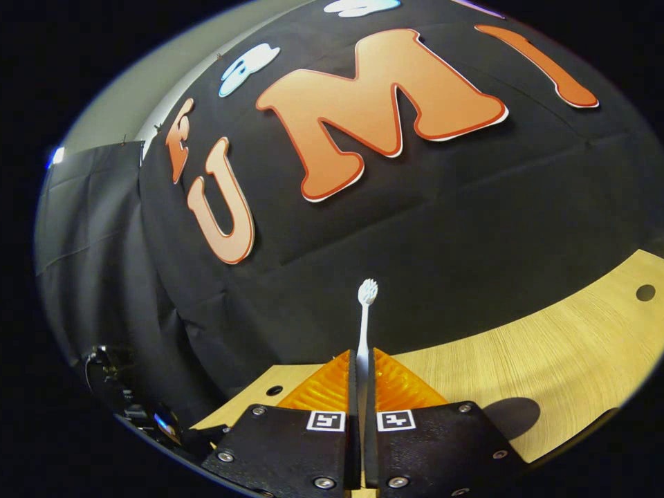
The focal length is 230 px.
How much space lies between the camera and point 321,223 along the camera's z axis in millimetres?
381

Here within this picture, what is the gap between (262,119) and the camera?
1.158 feet

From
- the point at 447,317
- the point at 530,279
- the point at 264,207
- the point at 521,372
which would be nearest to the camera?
the point at 521,372

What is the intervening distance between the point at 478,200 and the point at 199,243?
0.714m

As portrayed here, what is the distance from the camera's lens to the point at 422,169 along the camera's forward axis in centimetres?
27.6

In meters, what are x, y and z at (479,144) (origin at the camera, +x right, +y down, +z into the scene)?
(0.197, -0.169, 0.224)

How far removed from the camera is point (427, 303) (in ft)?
1.147

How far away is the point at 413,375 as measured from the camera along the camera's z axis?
94mm

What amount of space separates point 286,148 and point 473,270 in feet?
1.292

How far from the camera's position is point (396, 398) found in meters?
0.075

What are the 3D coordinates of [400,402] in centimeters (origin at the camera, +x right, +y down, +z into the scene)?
(2.7, 7.7, 7.2)

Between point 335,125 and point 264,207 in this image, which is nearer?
point 335,125

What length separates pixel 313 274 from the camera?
0.433 m

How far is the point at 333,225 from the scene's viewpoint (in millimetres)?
372

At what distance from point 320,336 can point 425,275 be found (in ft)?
1.011

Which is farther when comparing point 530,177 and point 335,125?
point 335,125

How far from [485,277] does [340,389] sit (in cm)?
31.5
